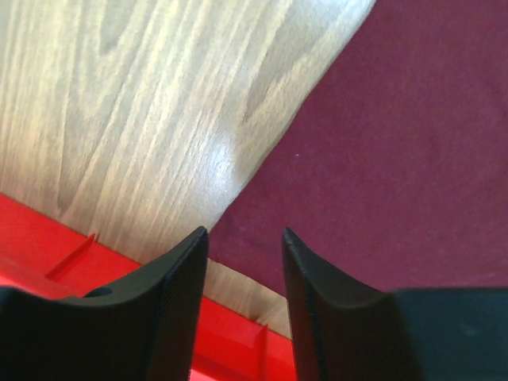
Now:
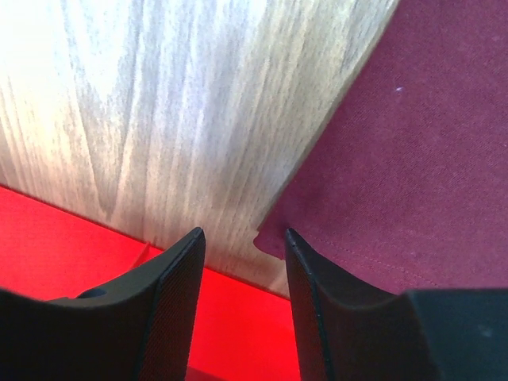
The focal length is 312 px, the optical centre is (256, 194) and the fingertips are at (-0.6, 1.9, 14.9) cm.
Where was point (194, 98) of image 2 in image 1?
[151, 127]
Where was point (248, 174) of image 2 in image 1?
[180, 184]
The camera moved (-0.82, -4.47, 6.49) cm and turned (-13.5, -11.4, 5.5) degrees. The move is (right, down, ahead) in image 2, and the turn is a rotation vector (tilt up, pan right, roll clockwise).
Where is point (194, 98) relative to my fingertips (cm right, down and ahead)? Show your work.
Same point in image 1: (151, 127)
Lens distortion: small
With the camera's turn undone = (151, 127) rotated by (13.5, 11.4, -5.5) degrees = (202, 58)
Parallax in y = 58 - 98 = -40 px
Pixels from centre = 58 - 194 = -136 px
Depth = (focal length × move down - pixels from centre × move ahead) / parallax = (312 × (-4.47) - (-136) × 6.49) / (-40) = (-1394.64 - (-882.64)) / (-40) = -512 / (-40) = 12.8 cm
Right of the camera = (x - centre x) × depth / focal length = (194 - 256) × 12.8 / 312 = -2.5 cm
Down from the camera = (y - centre y) × depth / focal length = (98 - 194) × 12.8 / 312 = -3.9 cm
From the fingertips = (right, down, depth) - fingertips = (-2.5, -3.9, 12.8) - (-0.6, 1.9, 14.9) = (-1.9, -5.8, -2.1) cm
Between the fingers? no
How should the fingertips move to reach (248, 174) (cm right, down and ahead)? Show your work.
Same point in image 1: (180, 184)
Lens distortion: small
With the camera's turn undone = (180, 184) rotated by (13.5, 11.4, -5.5) degrees = (238, 114)
Parallax in y = 114 - 174 = -60 px
Pixels from centre = 114 - 194 = -80 px
Depth = (focal length × move down - pixels from centre × move ahead) / parallax = (312 × (-4.47) - (-80) × 6.49) / (-60) = (-1394.64 - (-519.2)) / (-60) = -875.44 / (-60) = 14.6 cm
Right of the camera = (x - centre x) × depth / focal length = (248 - 256) × 14.6 / 312 = -0.4 cm
Down from the camera = (y - centre y) × depth / focal length = (174 - 194) × 14.6 / 312 = -0.9 cm
From the fingertips = (right, down, depth) - fingertips = (-0.4, -0.9, 14.6) - (-0.6, 1.9, 14.9) = (0.2, -2.8, -0.3) cm
Between the fingers? no
